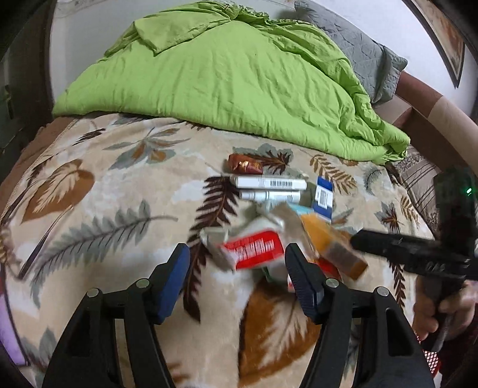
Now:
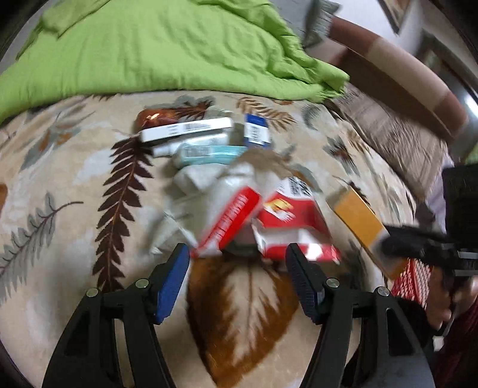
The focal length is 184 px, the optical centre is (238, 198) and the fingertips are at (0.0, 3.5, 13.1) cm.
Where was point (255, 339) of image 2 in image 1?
[281, 353]
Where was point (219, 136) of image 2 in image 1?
[295, 194]
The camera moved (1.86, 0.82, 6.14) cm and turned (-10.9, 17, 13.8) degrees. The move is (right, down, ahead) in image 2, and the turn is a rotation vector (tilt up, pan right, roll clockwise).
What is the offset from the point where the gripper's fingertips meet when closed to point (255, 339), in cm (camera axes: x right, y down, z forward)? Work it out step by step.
Same point in image 1: (281, 353)
Lens distortion: too large to triangulate
Estimated depth ≈ 12.0 cm
Right of the camera ≈ 1.5 cm
Down from the camera ≈ 11.8 cm
Offset = (right, down, depth) − fingertips = (1.5, 11.8, 12.0) − (0.0, 3.5, 13.1) = (1.5, 8.3, -1.1) cm
Would closing now pinch that exact spot? no
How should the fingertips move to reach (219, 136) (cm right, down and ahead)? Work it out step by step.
Same point in image 1: (295, 194)
Lens distortion: too large to triangulate
Estimated depth ≈ 22.9 cm
Right of the camera ≈ -2.4 cm
Down from the camera ≈ -8.1 cm
Offset = (right, down, depth) − fingertips = (-2.4, -8.1, 22.9) − (0.0, 3.5, 13.1) = (-2.4, -11.6, 9.8) cm
Would closing now pinch that exact spot? no
